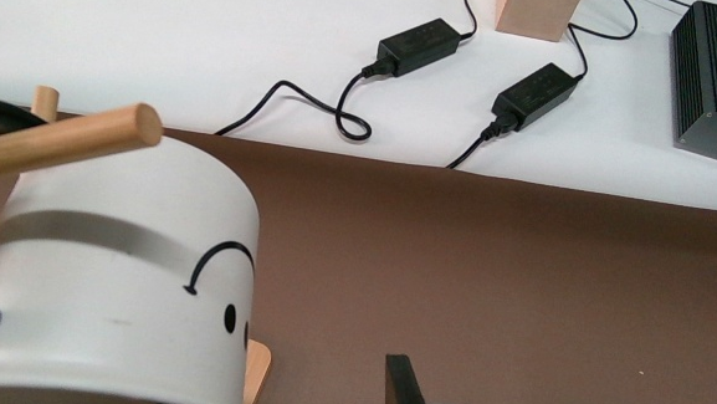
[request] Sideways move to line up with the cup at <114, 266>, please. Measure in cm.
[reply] left by 4.7 cm
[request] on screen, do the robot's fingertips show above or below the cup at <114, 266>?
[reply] below
